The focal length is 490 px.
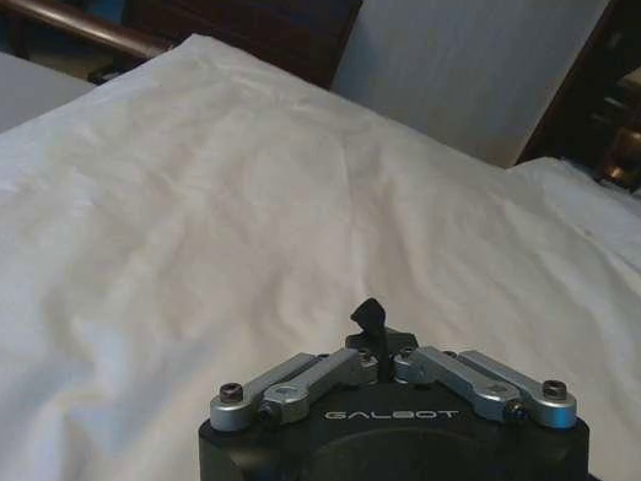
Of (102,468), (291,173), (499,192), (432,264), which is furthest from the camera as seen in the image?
(499,192)

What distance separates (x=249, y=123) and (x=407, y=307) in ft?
1.546

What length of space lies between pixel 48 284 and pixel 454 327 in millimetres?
376

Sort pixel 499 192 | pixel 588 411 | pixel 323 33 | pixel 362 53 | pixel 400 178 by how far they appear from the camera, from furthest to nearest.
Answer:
pixel 362 53, pixel 323 33, pixel 499 192, pixel 400 178, pixel 588 411

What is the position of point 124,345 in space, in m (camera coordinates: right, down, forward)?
(-0.129, 0.069, 0.329)

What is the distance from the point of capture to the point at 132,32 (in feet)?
4.245

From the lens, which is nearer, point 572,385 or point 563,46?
point 572,385

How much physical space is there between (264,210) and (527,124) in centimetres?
333.8

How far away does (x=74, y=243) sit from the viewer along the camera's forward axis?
0.399 m

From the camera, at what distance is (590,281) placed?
2.469 ft

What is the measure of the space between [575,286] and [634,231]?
1.576ft

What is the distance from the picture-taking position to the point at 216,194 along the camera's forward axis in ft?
1.879

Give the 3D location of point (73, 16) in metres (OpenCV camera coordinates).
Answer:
(-0.628, -0.571, 1.255)

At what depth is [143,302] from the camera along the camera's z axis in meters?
0.369

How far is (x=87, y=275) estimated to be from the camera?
371 mm

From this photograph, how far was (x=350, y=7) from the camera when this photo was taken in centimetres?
255.4

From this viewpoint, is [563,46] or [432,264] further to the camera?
[563,46]

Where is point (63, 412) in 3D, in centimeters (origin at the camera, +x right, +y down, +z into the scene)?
(-14.2, 9.5, 27.7)

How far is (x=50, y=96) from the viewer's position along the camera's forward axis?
3.542 feet

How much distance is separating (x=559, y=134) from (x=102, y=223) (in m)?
3.460

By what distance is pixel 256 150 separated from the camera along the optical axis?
0.729 m

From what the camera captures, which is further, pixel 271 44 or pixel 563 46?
pixel 563 46

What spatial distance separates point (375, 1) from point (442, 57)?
575 mm
